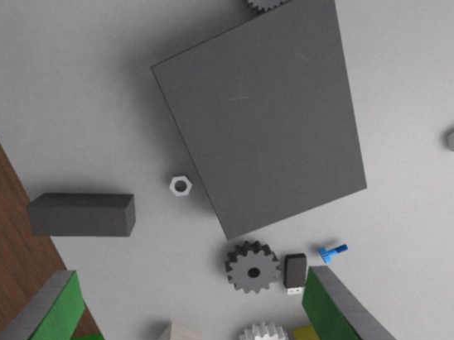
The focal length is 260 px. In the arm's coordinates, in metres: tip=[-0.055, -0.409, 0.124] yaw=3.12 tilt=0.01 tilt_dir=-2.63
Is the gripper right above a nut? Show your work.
Nut: pixel (178, 190)
Going straight down, the gripper lands at: (192, 192)
Offset right in the image: about -0.011 m
Offset up in the image: about 0.004 m
Image right, in the arm's axes = (cos(yaw), sin(yaw)) = (cos(3.12), sin(3.12)) = (-1.000, 0.022)
Image up, in the arm's axes = (-sin(yaw), cos(yaw)) = (-0.022, -1.000)
Move = offset right * image right + offset up * image up = -0.011 * (-1.000, 0.022) + 0.004 * (-0.022, -1.000) = (0.011, -0.004) m
Goal = tip + move = (-0.055, -0.409) + (0.011, -0.004) = (-0.044, -0.413) m
Distance to move = sqrt(0.011^2 + (-0.004)^2) = 0.012 m
Lined up (within 0.02 m)? 0.012 < 0.02, so yes
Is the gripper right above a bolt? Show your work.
Bolt: pixel (330, 252)
Going straight down, the gripper lands at: (192, 192)
Offset right in the image: about 0.125 m
Offset up in the image: about -0.057 m
Image right, in the arm's axes = (cos(yaw), sin(yaw)) = (cos(3.12), sin(3.12)) = (-1.000, 0.022)
Image up, in the arm's axes = (-sin(yaw), cos(yaw)) = (-0.022, -1.000)
Move = offset right * image right + offset up * image up = 0.125 * (-1.000, 0.022) + (-0.057) * (-0.022, -1.000) = (-0.124, 0.060) m
Goal = tip + move = (-0.055, -0.409) + (-0.124, 0.060) = (-0.179, -0.349) m
Distance to move = sqrt((-0.124)^2 + 0.060^2) = 0.138 m
Lined up (within 0.02 m)? 0.138 >= 0.02, so no
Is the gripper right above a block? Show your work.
Block: pixel (82, 214)
Going straight down, the gripper lands at: (192, 192)
Offset right in the image: about -0.081 m
Offset up in the image: about -0.006 m
Image right, in the arm's axes = (cos(yaw), sin(yaw)) = (cos(3.12), sin(3.12)) = (-1.000, 0.022)
Image up, in the arm's axes = (-sin(yaw), cos(yaw)) = (-0.022, -1.000)
Move = offset right * image right + offset up * image up = -0.081 * (-1.000, 0.022) + (-0.006) * (-0.022, -1.000) = (0.081, 0.004) m
Goal = tip + move = (-0.055, -0.409) + (0.081, 0.004) = (0.026, -0.405) m
Distance to move = sqrt(0.081^2 + 0.004^2) = 0.081 m
Lined up (within 0.02 m)? 0.081 >= 0.02, so no
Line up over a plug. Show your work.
Plug: pixel (295, 273)
Going straight down, the gripper lands at: (192, 192)
Offset right in the image: about 0.096 m
Offset up in the image: about -0.081 m
Image right, in the arm's axes = (cos(yaw), sin(yaw)) = (cos(3.12), sin(3.12)) = (-1.000, 0.022)
Image up, in the arm's axes = (-sin(yaw), cos(yaw)) = (-0.022, -1.000)
Move = offset right * image right + offset up * image up = 0.096 * (-1.000, 0.022) + (-0.081) * (-0.022, -1.000) = (-0.094, 0.083) m
Goal = tip + move = (-0.055, -0.409) + (-0.094, 0.083) = (-0.149, -0.326) m
Distance to move = sqrt((-0.094)^2 + 0.083^2) = 0.125 m
Already lined up (within 0.02 m)? 0.125 >= 0.02, so no
